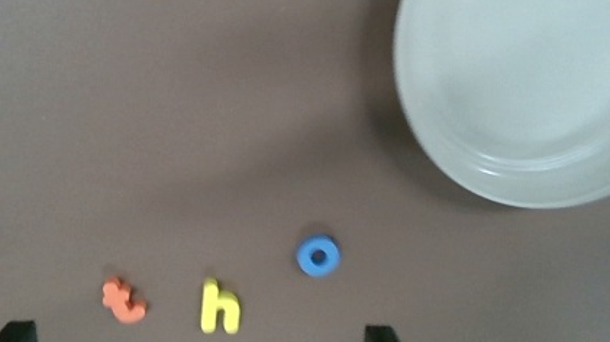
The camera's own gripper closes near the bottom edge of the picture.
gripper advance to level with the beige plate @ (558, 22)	16.7 centimeters
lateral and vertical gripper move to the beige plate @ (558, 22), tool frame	19.4 centimeters to the right, 10.5 centimeters up
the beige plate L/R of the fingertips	Right
